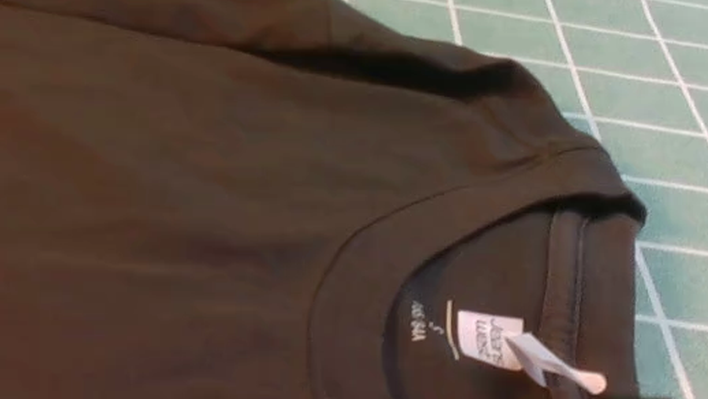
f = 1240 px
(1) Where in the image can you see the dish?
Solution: Dish not visible
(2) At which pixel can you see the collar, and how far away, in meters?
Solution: (570, 289), 0.393 meters
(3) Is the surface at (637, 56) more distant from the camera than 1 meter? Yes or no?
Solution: No
